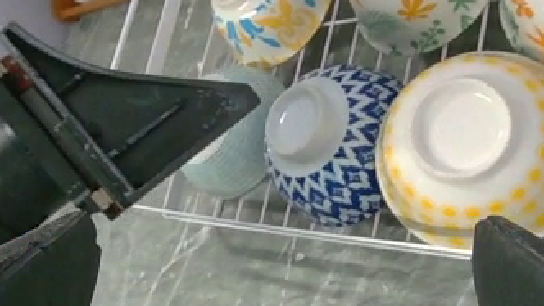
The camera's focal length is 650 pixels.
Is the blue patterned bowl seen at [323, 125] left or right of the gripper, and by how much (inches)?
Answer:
right 0.5 inches
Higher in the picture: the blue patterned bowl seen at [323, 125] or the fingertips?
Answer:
the blue patterned bowl seen at [323, 125]
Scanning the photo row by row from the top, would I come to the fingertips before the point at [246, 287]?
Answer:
yes
